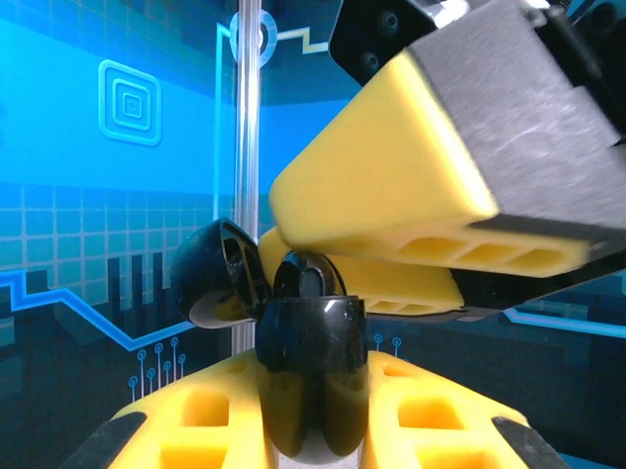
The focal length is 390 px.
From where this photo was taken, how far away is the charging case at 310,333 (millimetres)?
Close to 63 mm.
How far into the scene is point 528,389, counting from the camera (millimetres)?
Looks like 652 mm.
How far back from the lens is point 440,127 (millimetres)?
Estimated at 62 mm.
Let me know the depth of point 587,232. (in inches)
Maybe 2.5 in.
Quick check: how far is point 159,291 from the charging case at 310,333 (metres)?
Around 0.672 m.
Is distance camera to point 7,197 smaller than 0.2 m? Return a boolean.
False
